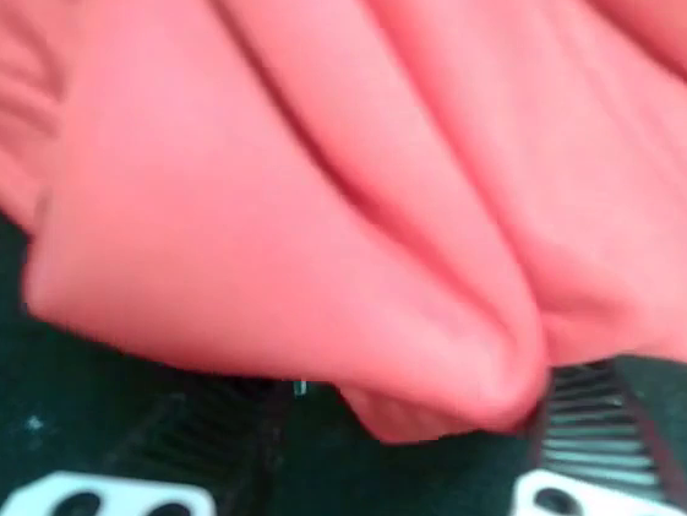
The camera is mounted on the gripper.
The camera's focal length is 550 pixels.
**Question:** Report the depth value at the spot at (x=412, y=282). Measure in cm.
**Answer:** The spot at (x=412, y=282) sits about 9.4 centimeters away.

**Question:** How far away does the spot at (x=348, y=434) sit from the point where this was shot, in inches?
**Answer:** It's about 5.4 inches away.

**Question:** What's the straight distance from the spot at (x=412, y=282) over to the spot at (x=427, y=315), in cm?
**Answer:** roughly 0.6 centimeters

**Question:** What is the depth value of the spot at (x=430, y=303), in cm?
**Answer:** Depth: 9.4 centimeters.

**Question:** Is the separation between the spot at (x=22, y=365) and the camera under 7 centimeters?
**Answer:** no

